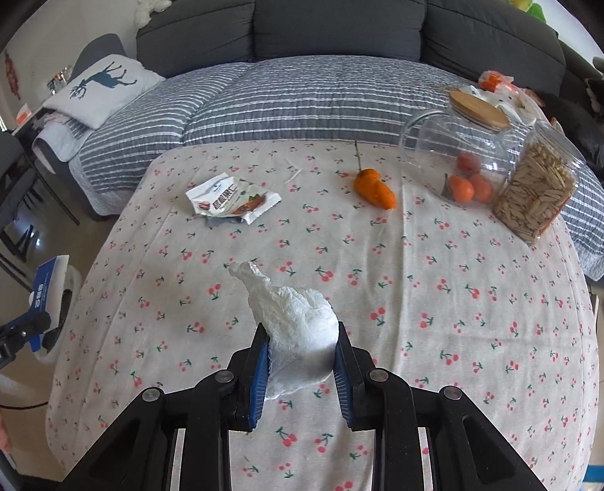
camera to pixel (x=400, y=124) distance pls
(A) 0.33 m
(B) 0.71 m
(A)
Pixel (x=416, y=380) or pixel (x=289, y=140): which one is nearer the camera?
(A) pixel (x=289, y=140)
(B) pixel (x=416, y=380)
(B)
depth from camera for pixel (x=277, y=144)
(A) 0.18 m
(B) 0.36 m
(B)
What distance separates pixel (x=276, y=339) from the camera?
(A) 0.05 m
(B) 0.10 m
(B)
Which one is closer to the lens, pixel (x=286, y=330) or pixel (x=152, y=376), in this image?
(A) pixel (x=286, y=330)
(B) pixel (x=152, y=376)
(A)
